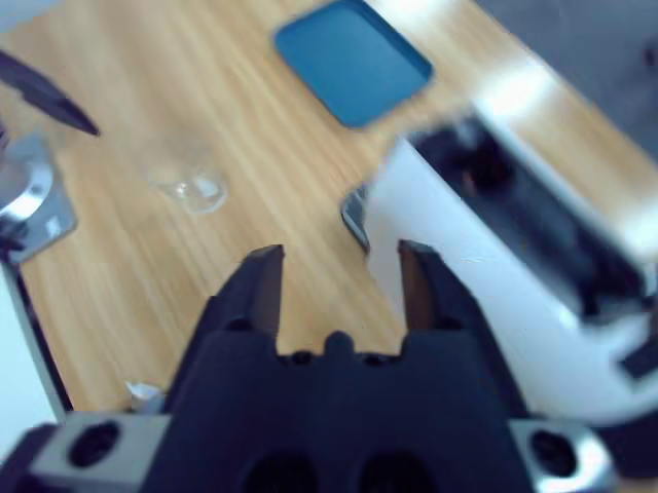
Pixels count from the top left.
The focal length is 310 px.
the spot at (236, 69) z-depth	47 cm.
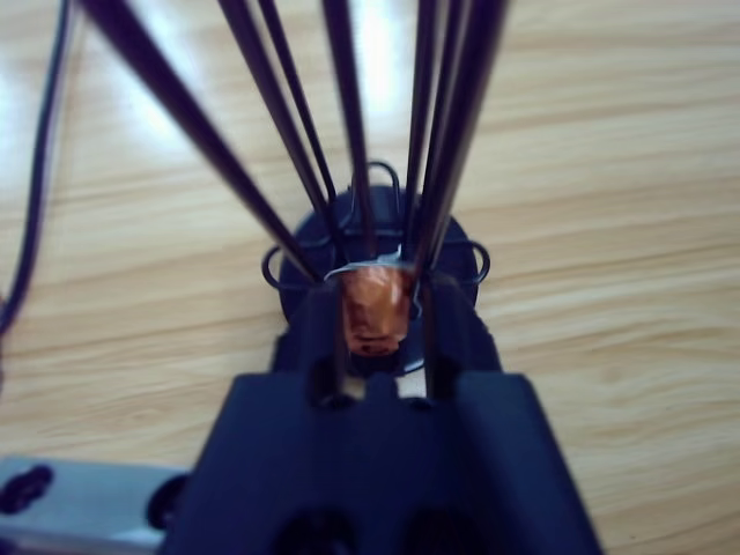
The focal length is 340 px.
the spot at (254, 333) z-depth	19 cm.
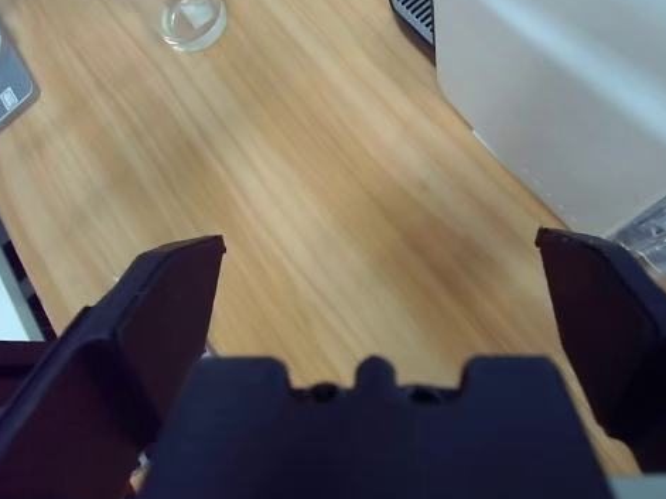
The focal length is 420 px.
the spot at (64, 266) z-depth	40 cm.
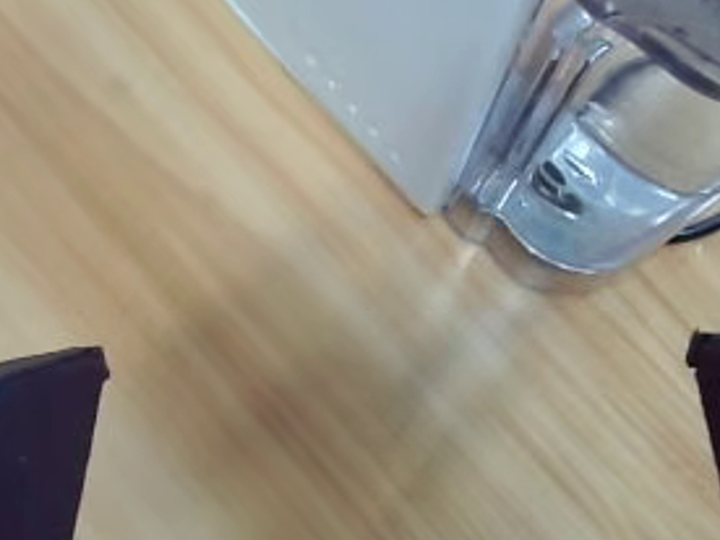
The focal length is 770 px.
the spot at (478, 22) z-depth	21 cm.
